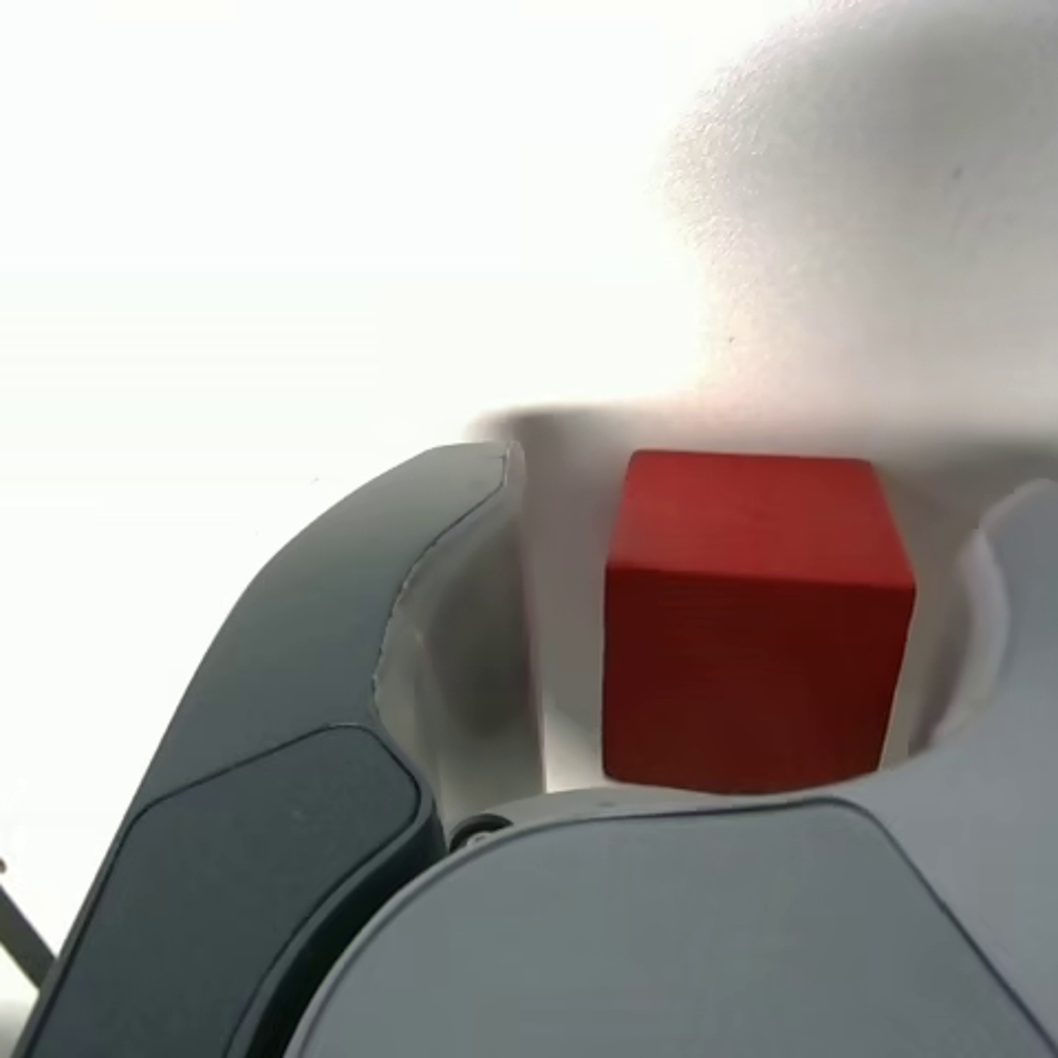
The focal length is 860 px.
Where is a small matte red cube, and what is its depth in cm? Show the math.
Pixel: (757, 578)
Endpoints: (604, 618), (906, 630)
Size in pixels = √((906 - 604)² + (630 - 618)²) = 302 px
Real size ≈ 3.9 cm
Depth = focal length · real size / size in pixels = 860 · 3.9 / 302 = 11.1 cm
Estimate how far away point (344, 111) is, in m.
0.135
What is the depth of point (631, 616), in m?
0.117
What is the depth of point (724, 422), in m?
0.145
